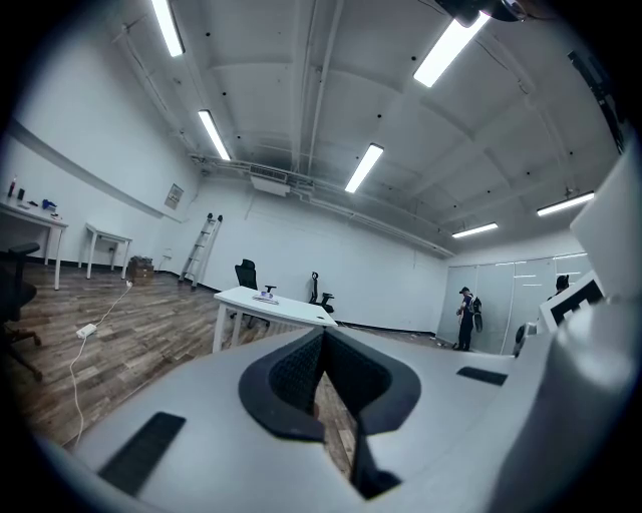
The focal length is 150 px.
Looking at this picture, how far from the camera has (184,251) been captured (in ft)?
10.466

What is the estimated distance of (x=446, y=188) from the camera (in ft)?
9.461

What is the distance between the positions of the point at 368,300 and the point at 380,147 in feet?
11.270

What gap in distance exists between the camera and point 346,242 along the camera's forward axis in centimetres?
395.7

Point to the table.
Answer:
(286, 308)

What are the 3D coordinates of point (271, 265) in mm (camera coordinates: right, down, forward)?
(-1230, 212, 3584)

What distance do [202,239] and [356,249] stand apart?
4.037 meters

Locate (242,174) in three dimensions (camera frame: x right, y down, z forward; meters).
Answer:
(-2.150, -2.209, 3.539)

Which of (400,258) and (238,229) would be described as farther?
(400,258)

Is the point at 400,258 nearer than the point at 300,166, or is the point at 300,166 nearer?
the point at 300,166

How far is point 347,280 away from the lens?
383.8 cm

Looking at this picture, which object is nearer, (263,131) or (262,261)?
(263,131)

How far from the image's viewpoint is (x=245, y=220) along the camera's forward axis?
3598 millimetres

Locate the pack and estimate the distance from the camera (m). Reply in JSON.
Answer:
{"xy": [266, 296], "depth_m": 1.199}

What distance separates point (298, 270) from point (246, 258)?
1326mm

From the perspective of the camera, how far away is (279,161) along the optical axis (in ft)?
10.639

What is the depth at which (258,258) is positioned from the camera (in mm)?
3552

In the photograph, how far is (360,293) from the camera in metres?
3.852

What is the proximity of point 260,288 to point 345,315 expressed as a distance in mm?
2238
